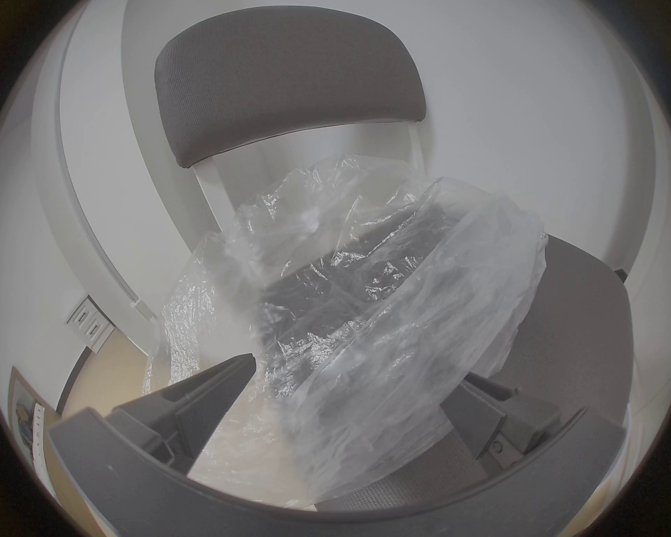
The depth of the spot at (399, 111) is 0.214 meters.
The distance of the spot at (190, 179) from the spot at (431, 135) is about 0.443 meters.
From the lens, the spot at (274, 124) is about 0.156 meters away.
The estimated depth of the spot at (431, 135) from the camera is 0.289 meters.
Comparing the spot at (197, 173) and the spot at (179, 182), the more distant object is the spot at (179, 182).
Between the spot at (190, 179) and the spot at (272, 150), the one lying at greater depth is the spot at (272, 150).
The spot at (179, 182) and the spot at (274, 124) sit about 0.162 meters from each other.
